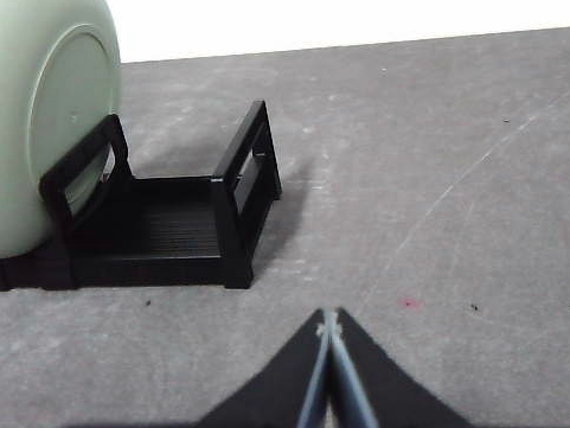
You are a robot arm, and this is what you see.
The camera is separated from the rack located at (168, 222) by 0.41m.
Looking at the point at (170, 204) and the green plate located at (19, 102), what sits nearer the lens is the green plate located at (19, 102).
In this image, the depth of the point at (32, 97) is roughly 0.30m.
The point at (365, 76) has a depth from the camera of 0.64m.
The distance from the camera to the point at (564, 176) is 0.39m.
